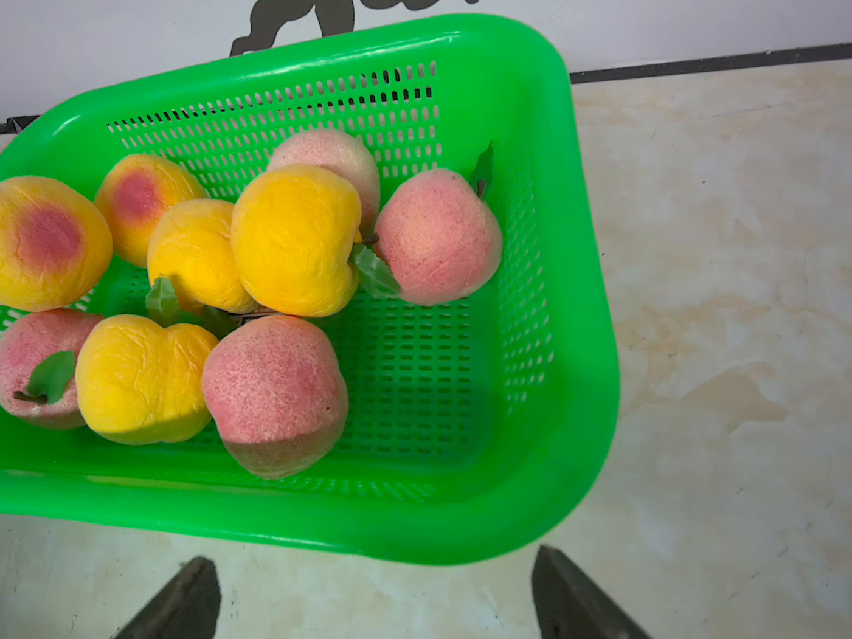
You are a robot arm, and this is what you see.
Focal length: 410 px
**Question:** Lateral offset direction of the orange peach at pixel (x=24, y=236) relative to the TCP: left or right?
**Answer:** left

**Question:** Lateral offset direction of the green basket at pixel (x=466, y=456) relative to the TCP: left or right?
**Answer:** right

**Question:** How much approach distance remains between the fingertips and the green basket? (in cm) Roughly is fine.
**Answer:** about 12cm

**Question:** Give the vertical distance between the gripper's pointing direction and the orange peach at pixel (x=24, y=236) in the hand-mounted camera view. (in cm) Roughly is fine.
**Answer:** 4cm up

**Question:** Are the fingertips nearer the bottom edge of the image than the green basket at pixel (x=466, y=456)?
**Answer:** yes

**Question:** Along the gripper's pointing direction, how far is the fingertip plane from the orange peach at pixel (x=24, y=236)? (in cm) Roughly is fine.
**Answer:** about 16cm

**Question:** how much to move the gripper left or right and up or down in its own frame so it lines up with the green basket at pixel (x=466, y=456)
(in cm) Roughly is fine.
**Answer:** 5cm right and 7cm down

